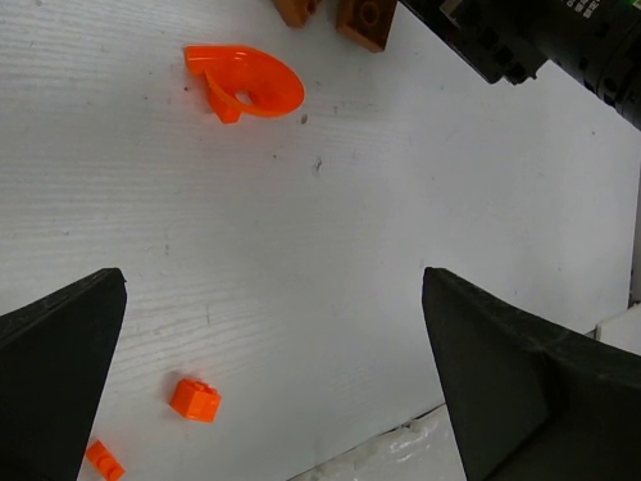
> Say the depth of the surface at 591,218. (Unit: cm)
approx. 56.3 cm
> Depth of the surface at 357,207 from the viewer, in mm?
approx. 306 mm
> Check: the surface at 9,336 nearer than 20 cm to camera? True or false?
true
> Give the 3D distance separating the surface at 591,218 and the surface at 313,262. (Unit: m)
approx. 0.409 m
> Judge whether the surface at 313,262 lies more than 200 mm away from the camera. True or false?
true
